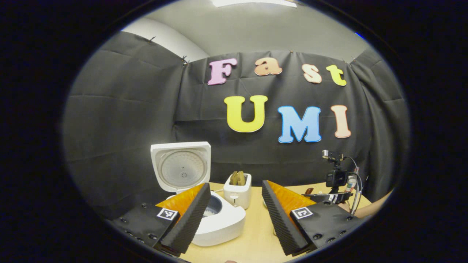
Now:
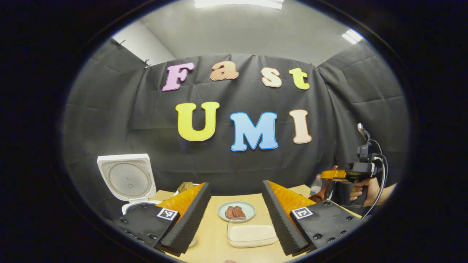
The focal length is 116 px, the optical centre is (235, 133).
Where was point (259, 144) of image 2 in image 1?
[304, 137]
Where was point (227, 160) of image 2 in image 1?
[274, 152]
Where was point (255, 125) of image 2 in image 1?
[301, 119]
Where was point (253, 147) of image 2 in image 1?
[298, 139]
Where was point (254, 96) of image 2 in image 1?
[298, 91]
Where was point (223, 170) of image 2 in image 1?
[270, 161]
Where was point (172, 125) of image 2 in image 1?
[221, 116]
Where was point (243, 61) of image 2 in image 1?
[283, 57]
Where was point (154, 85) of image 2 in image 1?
[197, 79]
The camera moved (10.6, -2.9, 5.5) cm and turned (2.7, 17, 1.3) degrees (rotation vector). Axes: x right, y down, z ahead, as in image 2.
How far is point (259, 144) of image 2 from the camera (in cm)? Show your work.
Match in image 1: (304, 137)
Lens distortion: too large to triangulate
Estimated depth ~ 87.4 cm
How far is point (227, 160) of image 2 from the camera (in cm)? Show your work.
Match in image 1: (274, 152)
Lens distortion: too large to triangulate
Estimated depth ~ 85.6 cm
